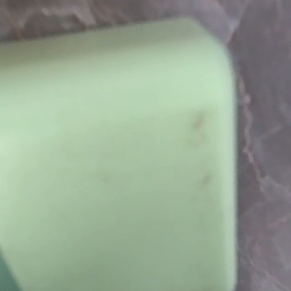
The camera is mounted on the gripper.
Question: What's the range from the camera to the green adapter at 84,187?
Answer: 0.038 m.

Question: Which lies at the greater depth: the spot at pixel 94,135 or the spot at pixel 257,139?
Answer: The spot at pixel 257,139.

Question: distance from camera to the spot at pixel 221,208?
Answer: 0.041 m.

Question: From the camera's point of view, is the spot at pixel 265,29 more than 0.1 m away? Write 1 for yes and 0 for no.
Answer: 0

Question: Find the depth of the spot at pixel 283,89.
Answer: 0.062 m.

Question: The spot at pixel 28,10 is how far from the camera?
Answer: 0.054 m.

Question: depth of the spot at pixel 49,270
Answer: 0.043 m.

